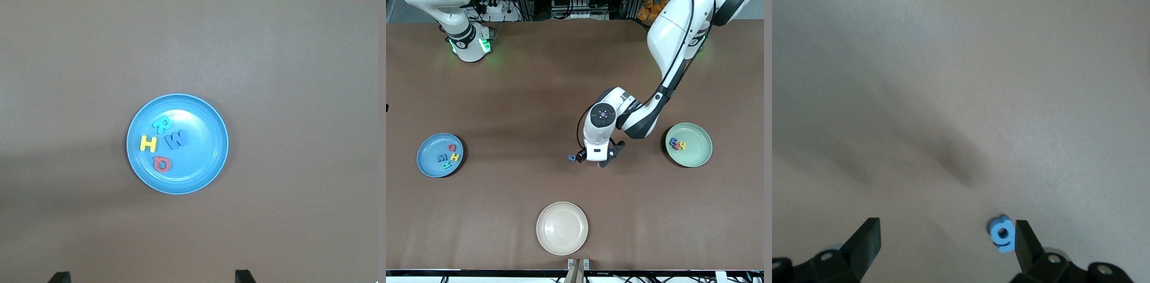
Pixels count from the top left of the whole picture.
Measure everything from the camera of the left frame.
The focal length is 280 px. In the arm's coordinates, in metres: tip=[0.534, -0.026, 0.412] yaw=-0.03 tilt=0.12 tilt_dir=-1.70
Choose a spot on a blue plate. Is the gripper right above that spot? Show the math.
Blue plate: pixel (199, 150)
Where the gripper would land: (167, 155)
Offset right in the picture: about 0.064 m
Offset up in the picture: about 0.009 m
Picture right, in the arm's axes = (cos(yaw), sin(yaw)) = (cos(-0.03), sin(-0.03)) = (1.000, -0.030)
Picture up, in the arm's axes = (-sin(yaw), cos(yaw)) = (0.030, 1.000)
Move = offset right * picture right + offset up * picture up = 0.064 * (1.000, -0.030) + 0.009 * (0.030, 1.000) = (0.064, 0.007) m
Target = tip + move = (0.534, -0.026) + (0.064, 0.007) = (0.598, -0.019) m
Distance to move = sqrt(0.064^2 + 0.007^2) = 0.064 m
Lined up (within 0.02 m)? 0.064 >= 0.02, so no
